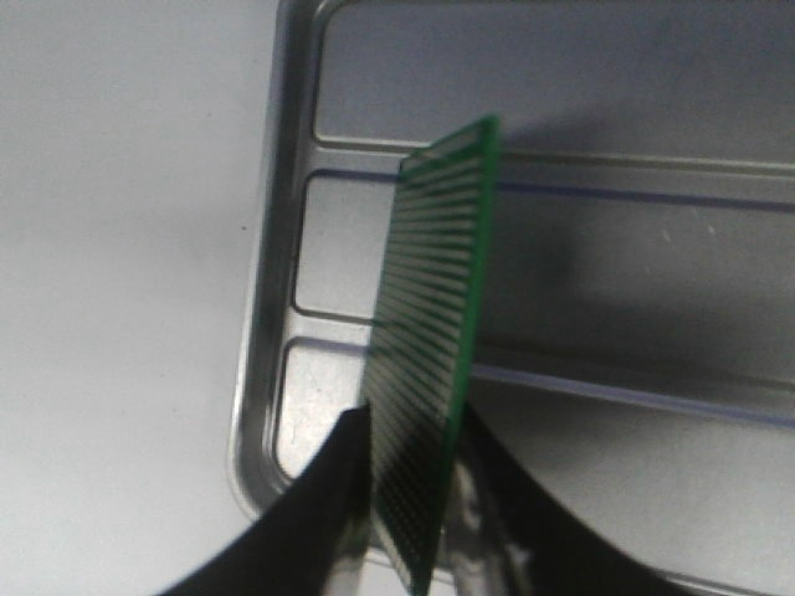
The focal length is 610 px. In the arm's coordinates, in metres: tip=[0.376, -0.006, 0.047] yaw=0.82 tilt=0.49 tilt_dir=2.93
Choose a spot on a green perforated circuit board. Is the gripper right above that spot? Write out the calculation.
Green perforated circuit board: pixel (415, 379)
Where the gripper would land: (409, 451)
Offset right in the image ≈ 0.001 m
Offset up in the image ≈ 0.013 m
Image right, in the arm's axes = (cos(yaw), sin(yaw)) = (cos(0.82), sin(0.82)) = (0.682, 0.731)
Image up, in the arm's axes = (-sin(yaw), cos(yaw)) = (-0.731, 0.682)
Move = offset right · image right + offset up · image up = 0.001 · (0.682, 0.731) + 0.013 · (-0.731, 0.682) = (-0.009, 0.010) m
Goal = tip + move = (0.376, -0.006) + (-0.009, 0.010) = (0.367, 0.004) m
Length of the move = √((-0.009)² + 0.010²) = 0.013 m
Lined up (within 0.02 m)? 0.013 < 0.02, so yes
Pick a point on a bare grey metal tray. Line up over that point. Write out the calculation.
Bare grey metal tray: pixel (636, 356)
Where the gripper would land: (409, 451)
Offset right in the image ≈ 0.043 m
Offset up in the image ≈ 0.015 m
Image right, in the arm's axes = (cos(yaw), sin(yaw)) = (cos(0.82), sin(0.82)) = (0.682, 0.731)
Image up, in the arm's axes = (-sin(yaw), cos(yaw)) = (-0.731, 0.682)
Move = offset right · image right + offset up · image up = 0.043 · (0.682, 0.731) + 0.015 · (-0.731, 0.682) = (0.018, 0.042) m
Goal = tip + move = (0.376, -0.006) + (0.018, 0.042) = (0.394, 0.036) m
Length of the move = √(0.018² + 0.042²) = 0.046 m
Lined up before the move (within 0.02 m)? 0.046 ≥ 0.02, so no
